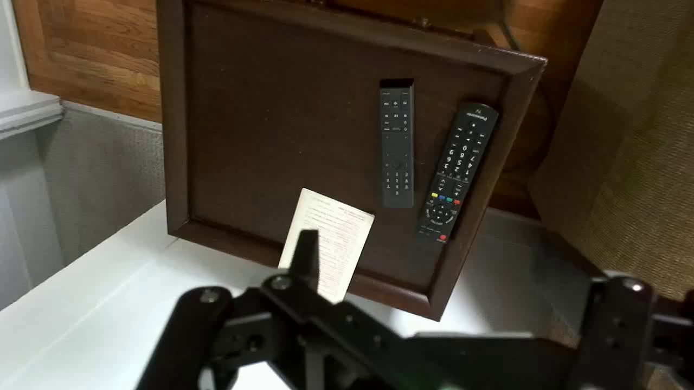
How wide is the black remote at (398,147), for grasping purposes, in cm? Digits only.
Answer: 4.4
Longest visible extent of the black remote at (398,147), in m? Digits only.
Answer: 0.180
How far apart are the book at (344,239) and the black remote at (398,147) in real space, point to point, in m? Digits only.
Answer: 0.184
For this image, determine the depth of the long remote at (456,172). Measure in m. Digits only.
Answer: 0.536
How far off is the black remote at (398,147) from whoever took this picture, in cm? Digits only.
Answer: 54.6
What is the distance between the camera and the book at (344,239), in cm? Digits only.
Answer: 64.3
